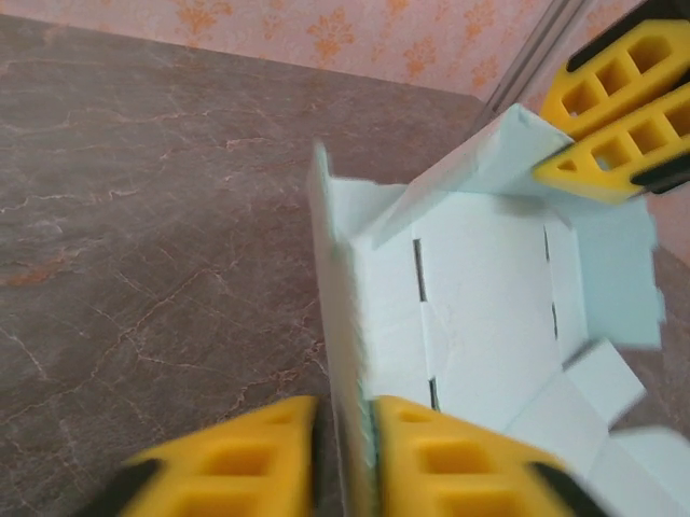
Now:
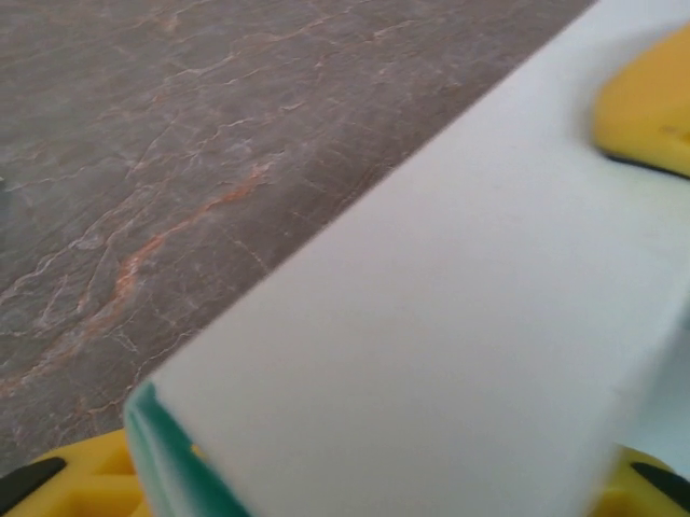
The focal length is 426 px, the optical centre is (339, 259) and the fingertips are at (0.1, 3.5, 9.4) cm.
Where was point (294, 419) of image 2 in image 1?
out of view
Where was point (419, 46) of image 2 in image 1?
[267, 163]
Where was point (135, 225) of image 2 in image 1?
out of view
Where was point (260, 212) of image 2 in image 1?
[54, 304]
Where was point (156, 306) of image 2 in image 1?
out of view
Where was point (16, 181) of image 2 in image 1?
out of view
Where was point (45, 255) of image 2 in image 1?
out of view
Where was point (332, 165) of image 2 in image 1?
[155, 263]
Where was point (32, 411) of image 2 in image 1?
out of view
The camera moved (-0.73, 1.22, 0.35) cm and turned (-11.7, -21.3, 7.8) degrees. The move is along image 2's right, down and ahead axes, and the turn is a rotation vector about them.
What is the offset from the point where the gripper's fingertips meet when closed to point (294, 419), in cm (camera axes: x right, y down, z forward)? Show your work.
Same point in image 1: out of view, so can't triangulate
Depth by eye: about 6.0 cm
Right of the camera = (x - centre x) * depth / focal length = (294 - 339) * 6.0 / 426 = -0.6 cm
Down from the camera = (y - centre y) * depth / focal length = (419 - 259) * 6.0 / 426 = 2.3 cm
From the fingertips = (right, down, depth) - fingertips = (-0.6, 2.3, 6.0) - (0.1, 3.5, 9.4) = (-0.7, -1.2, -3.4) cm
Between the fingers? no
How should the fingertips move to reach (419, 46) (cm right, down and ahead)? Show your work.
Same point in image 1: (267, 163)
Lens distortion: small, but there's too little parallax to triangulate reliably
Depth by eye: about 26.9 cm
Right of the camera: about 5.1 cm
Down from the camera: about -13.6 cm
From the fingertips = (right, down, depth) - fingertips = (5.1, -13.6, 26.9) - (0.1, 3.5, 9.4) = (5.0, -17.1, 17.5) cm
Between the fingers? no
